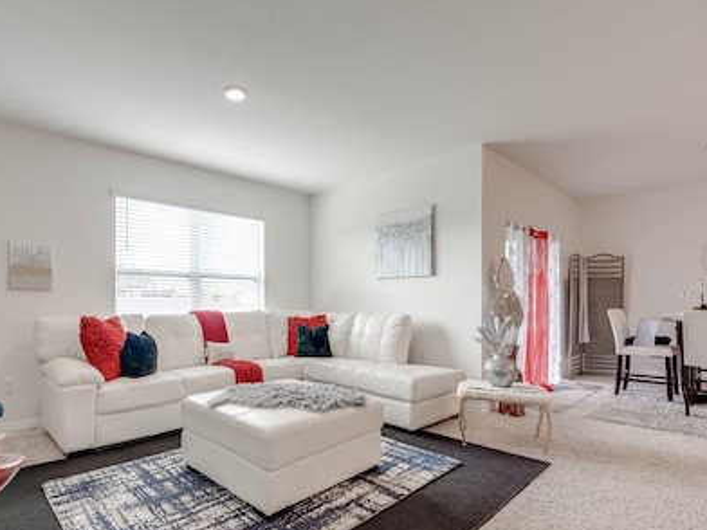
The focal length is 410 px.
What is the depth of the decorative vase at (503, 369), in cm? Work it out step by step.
Edge pixels: (484, 371), (519, 371)
Physical size ≈ 26.4 cm
Size in the image = 519 − 484 = 35 px
Distance from the camera = focal length × physical size / size in the image = 410 × 26.4 / 35 = 309.3 cm
